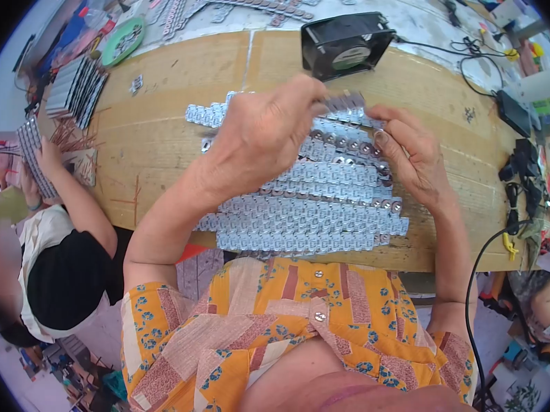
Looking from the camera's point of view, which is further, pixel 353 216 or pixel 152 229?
pixel 353 216

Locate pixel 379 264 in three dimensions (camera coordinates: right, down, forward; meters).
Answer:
(0.175, 0.098, 0.316)

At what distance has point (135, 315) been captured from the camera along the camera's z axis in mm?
188

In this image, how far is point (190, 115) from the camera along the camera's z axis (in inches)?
12.34

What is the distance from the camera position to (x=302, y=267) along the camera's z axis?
31.2 centimetres

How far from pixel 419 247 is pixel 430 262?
1.71 inches

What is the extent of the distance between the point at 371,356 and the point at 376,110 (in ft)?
0.887

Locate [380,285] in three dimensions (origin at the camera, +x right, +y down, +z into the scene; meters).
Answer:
(0.148, 0.111, 0.257)

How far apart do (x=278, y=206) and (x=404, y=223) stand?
0.197 m

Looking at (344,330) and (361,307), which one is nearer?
(344,330)

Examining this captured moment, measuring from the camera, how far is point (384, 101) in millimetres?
277

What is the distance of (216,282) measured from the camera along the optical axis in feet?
0.852

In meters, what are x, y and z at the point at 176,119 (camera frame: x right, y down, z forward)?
(-0.179, -0.157, 0.330)

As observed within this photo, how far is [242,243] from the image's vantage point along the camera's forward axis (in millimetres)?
332

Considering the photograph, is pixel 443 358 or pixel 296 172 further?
pixel 296 172

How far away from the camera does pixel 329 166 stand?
28.3 centimetres

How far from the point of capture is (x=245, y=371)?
0.139 m

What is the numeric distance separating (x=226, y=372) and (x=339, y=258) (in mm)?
248

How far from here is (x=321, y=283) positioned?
0.280 m

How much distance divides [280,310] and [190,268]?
3.897 feet

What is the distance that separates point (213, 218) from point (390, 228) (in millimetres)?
280
